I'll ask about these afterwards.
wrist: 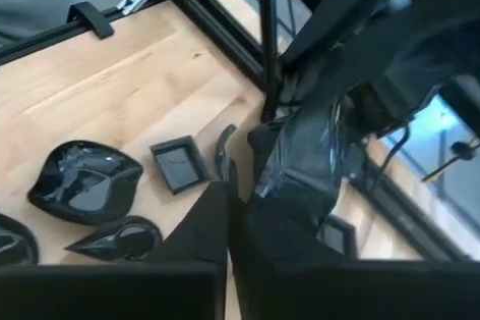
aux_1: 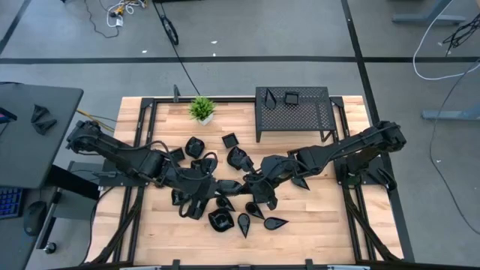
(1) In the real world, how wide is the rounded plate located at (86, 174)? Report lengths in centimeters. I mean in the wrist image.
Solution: 8.9 cm
